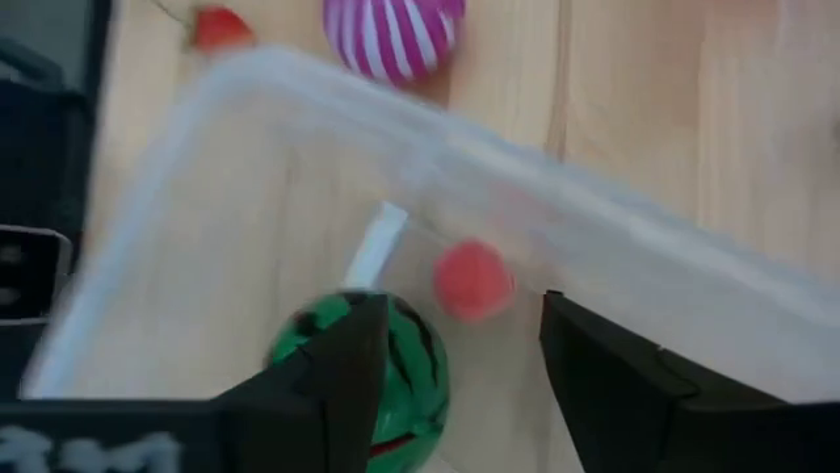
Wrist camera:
To correct an aim that landed on the strawberry at column 223, row 33 when the pink ball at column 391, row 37 was the target, which way in the image should it move, left or right?

Right.

Would the right arm have the shorter reach to the strawberry at column 223, row 33, if arms stood at the photo's left and right edges?

No.

